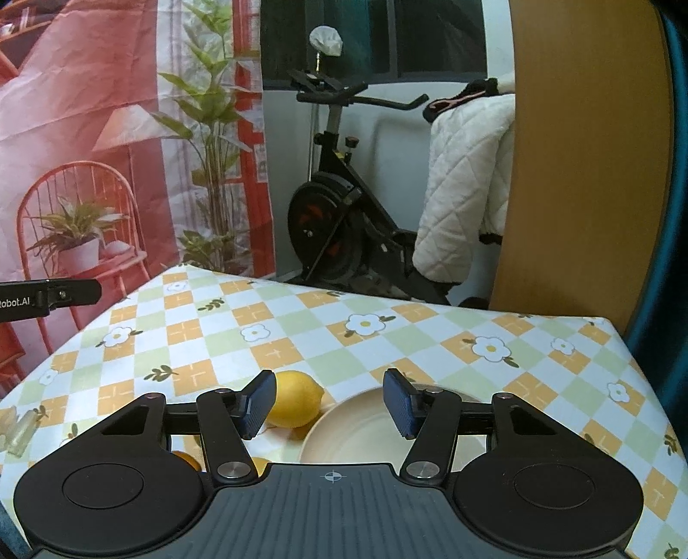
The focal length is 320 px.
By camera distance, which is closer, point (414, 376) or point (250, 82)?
point (414, 376)

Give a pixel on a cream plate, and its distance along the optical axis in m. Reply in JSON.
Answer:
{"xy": [344, 434], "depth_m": 0.280}

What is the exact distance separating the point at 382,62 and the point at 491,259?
107.9cm

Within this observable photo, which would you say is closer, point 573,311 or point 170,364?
point 170,364

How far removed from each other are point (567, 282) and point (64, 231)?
123.6 centimetres

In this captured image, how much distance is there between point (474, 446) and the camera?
23.7 centimetres

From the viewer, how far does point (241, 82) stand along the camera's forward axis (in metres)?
0.877

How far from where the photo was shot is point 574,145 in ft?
1.224

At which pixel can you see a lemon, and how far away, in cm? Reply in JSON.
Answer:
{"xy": [297, 397], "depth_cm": 27.8}

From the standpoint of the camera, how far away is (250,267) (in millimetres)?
1198

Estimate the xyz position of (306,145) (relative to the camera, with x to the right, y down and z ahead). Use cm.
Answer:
(-12.7, -80.6, 152.8)

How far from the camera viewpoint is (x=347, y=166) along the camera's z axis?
1154 mm

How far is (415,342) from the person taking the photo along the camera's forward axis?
1.347 ft

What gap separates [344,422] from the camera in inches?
11.23

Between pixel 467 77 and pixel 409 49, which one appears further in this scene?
pixel 409 49

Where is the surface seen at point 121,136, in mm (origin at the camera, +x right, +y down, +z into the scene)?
(-611, -479, 694)

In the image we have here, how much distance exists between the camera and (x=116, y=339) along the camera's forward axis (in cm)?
42.2

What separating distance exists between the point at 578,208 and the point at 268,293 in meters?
0.564

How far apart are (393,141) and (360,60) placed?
56.0 cm
